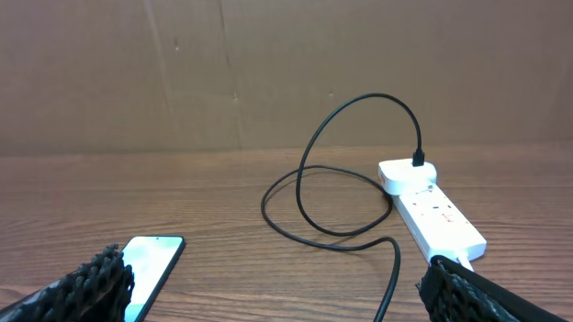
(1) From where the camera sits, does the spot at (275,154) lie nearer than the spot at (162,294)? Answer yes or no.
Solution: no
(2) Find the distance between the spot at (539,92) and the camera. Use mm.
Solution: 531
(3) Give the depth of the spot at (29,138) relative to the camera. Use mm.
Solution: 702
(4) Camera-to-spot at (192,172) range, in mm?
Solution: 563
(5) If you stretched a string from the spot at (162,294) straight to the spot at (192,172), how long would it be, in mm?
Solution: 282
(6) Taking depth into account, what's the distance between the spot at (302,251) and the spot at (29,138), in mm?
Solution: 744
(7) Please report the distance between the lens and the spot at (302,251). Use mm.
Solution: 354
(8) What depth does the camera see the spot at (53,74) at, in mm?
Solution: 620
